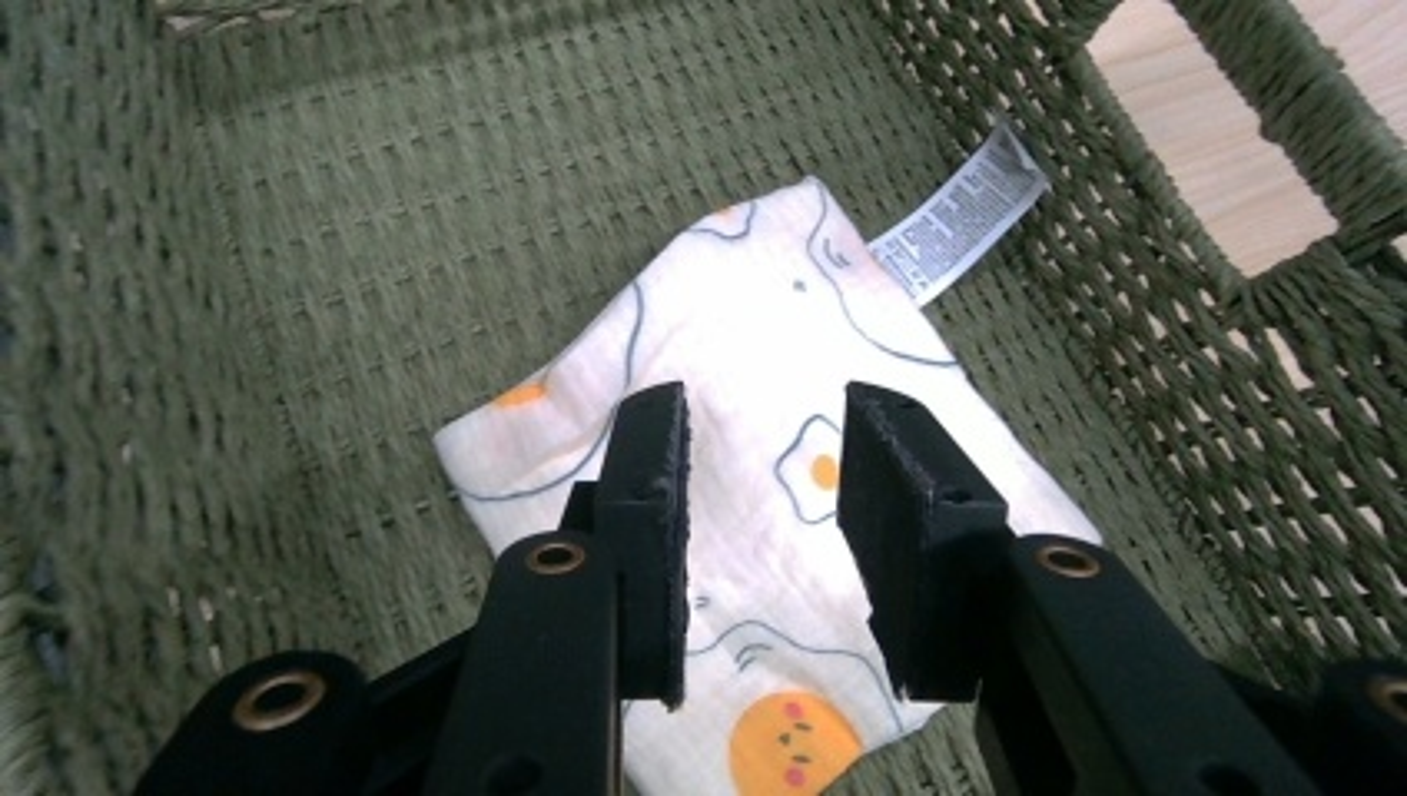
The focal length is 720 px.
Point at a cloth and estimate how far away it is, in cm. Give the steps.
Position in the image: (764, 316)
Edges: (599, 319), (919, 726)
Size in the image = sqrt((919 - 599)**2 + (726 - 319)**2) = 518 px
Real size ~ 14.2 cm
Distance from the camera = focal length * real size / size in the image = 720 * 14.2 / 518 = 19.7 cm
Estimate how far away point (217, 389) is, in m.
0.18
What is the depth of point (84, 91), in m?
0.18
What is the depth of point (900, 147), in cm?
27.4
